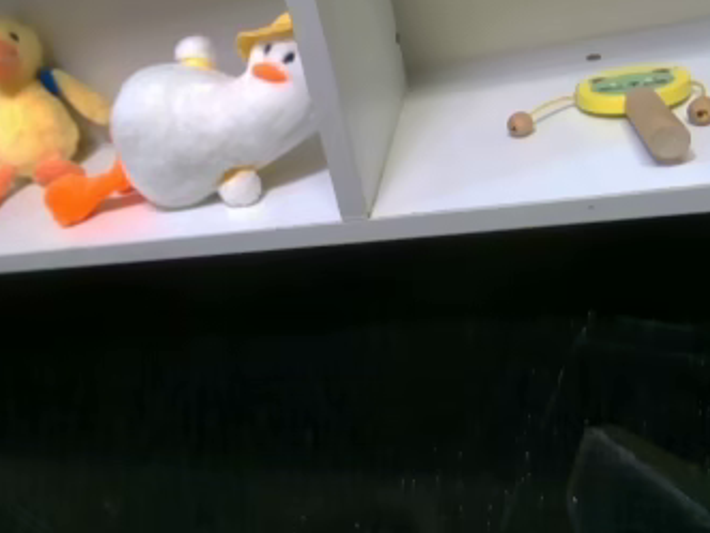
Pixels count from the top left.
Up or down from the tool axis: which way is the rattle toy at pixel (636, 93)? down
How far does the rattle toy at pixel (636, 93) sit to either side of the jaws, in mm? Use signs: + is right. 184
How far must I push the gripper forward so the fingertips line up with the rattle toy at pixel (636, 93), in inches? 10.3
